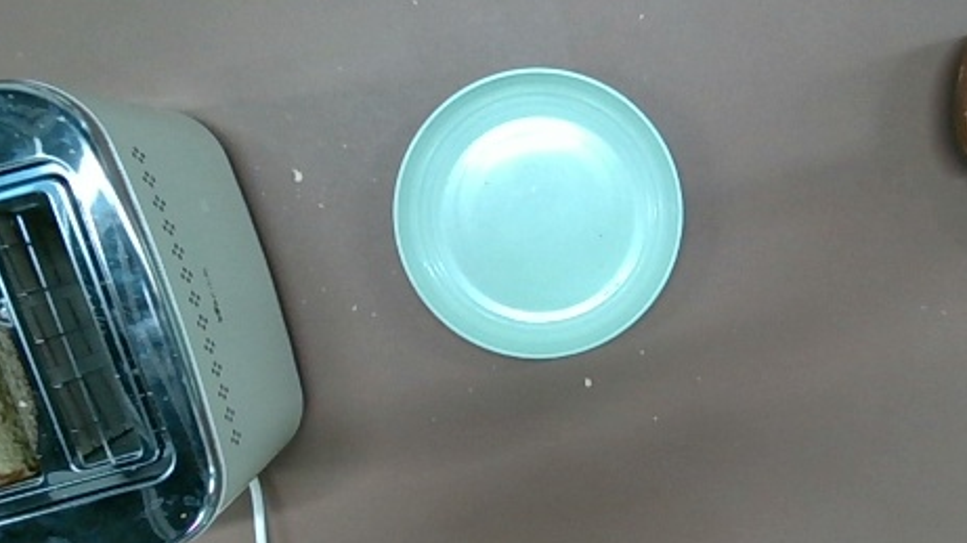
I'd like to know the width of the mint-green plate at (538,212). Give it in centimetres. about 19.8 centimetres
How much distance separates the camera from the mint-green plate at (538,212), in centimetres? about 57.8 centimetres
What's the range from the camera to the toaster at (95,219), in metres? about 0.391 metres
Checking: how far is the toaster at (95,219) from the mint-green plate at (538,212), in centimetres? about 28.0 centimetres
